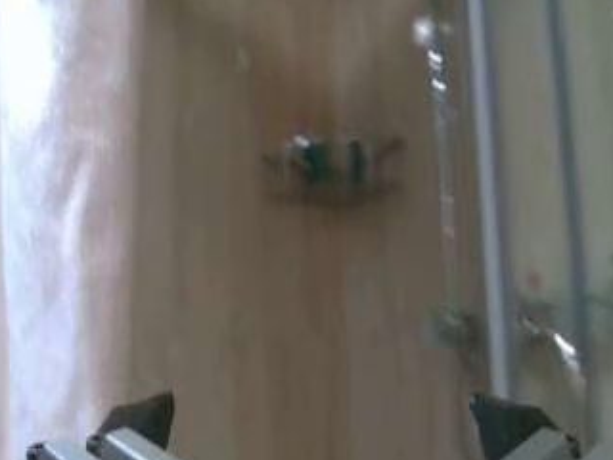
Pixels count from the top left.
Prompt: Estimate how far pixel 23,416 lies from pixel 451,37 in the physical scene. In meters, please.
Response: 0.937 m.

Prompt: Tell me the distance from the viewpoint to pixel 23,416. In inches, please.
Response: 17.6 in.

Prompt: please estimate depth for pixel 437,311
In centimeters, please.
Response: 109.6 cm.

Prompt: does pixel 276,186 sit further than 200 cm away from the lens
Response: No.

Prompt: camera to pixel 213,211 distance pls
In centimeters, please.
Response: 130.1 cm.

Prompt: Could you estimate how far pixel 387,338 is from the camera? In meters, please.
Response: 1.317 m.

